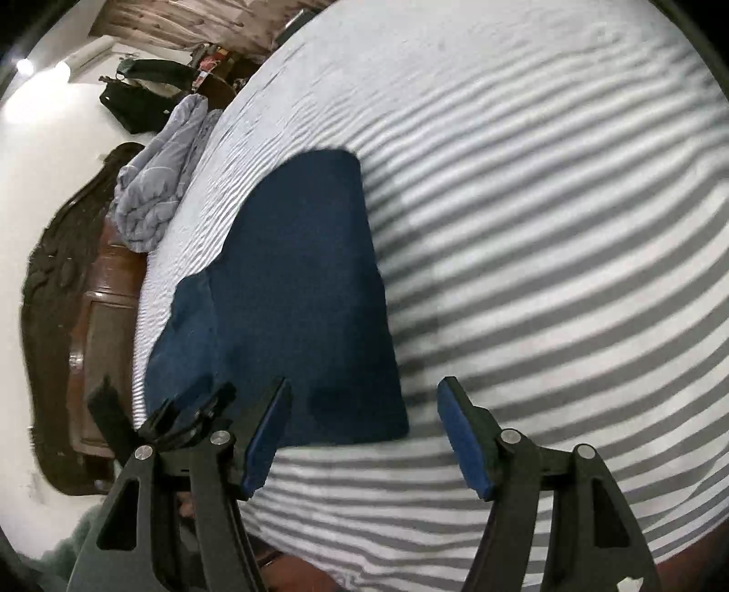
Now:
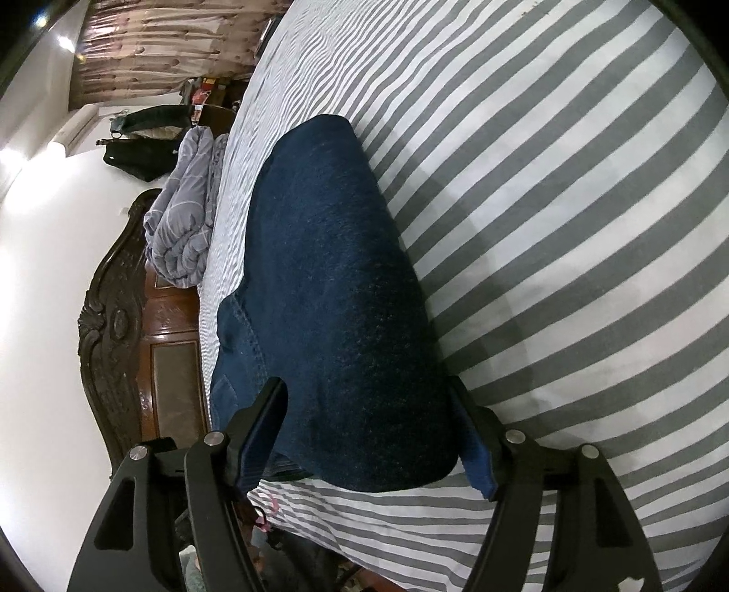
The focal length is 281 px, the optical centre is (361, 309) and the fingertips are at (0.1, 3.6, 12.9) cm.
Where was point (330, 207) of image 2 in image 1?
[324, 230]
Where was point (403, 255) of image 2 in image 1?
[379, 283]
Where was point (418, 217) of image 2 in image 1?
[393, 255]
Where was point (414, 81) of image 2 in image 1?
[420, 145]
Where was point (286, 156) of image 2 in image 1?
[293, 172]
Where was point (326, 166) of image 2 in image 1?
[330, 193]
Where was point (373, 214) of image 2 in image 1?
[359, 245]
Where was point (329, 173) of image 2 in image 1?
[330, 200]
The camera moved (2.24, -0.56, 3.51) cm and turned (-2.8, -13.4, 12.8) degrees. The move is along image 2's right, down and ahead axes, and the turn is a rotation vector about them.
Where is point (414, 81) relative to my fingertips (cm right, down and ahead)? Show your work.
Same point in image 1: (420, 145)
Lens distortion: too large to triangulate
Estimated depth ≈ 12.1 cm
Right of the camera ≈ 3.1 cm
Down from the camera ≈ -13.2 cm
From the fingertips = (right, down, depth) - fingertips = (3.1, -13.2, 12.1) - (0.1, 3.6, 12.9) = (3.0, -16.8, -0.8) cm
If I closed now, would that point be between the fingertips? no
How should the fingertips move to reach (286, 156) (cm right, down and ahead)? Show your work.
Same point in image 1: (293, 172)
Lens distortion: large, but it has little effect on this depth
Corrected for the turn = (293, 172) rotated by (2.8, 13.4, -12.8) degrees = (329, 172)
Parallax in x = 329 - 286 = 43 px
Pixels from centre = 329 - 361 = -32 px
Depth = (focal length × move right - pixels from centre × move ahead) / parallax = (281 × 2.24 - (-32) × 3.51) / 43 = (629.44 - (-112.32)) / 43 = 741.76 / 43 = 17.3 cm
Right of the camera ≈ -5.3 cm
Down from the camera ≈ -10.8 cm
From the fingertips = (right, down, depth) - fingertips = (-5.3, -10.8, 17.3) - (0.1, 3.6, 12.9) = (-5.4, -14.4, 4.4) cm
If I closed now, would that point be between the fingertips? no
